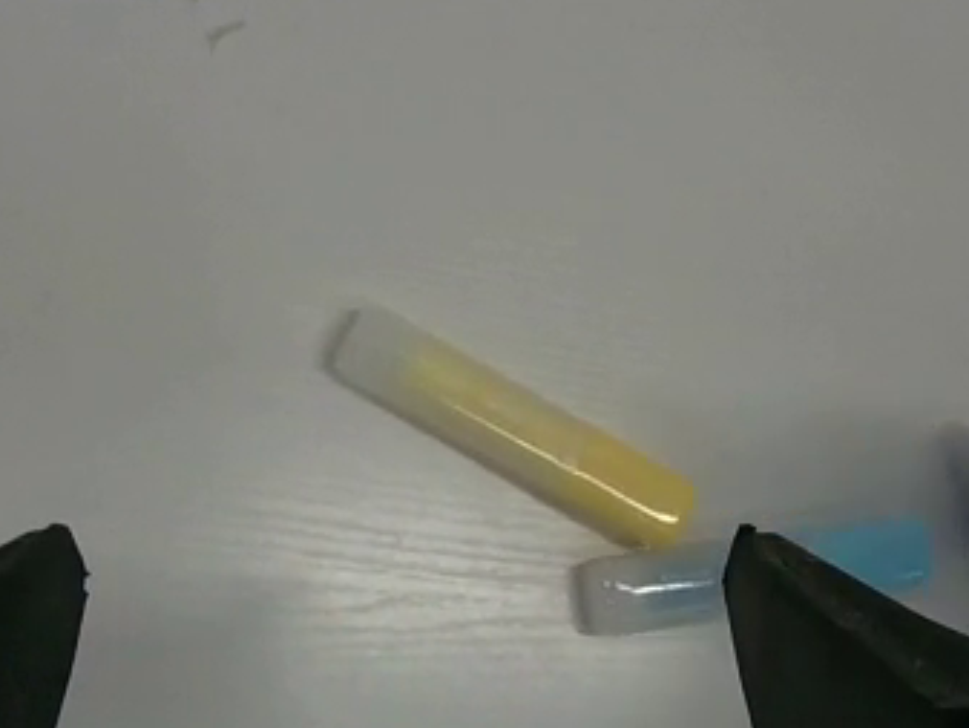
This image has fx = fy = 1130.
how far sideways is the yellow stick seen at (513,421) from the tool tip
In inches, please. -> right 1.0
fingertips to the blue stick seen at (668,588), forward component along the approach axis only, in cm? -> 10.0
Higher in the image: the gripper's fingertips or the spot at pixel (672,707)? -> the gripper's fingertips
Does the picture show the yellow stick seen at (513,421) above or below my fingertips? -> above
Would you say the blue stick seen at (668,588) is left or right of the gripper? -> right
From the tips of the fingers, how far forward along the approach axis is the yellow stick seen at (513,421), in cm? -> 13.2
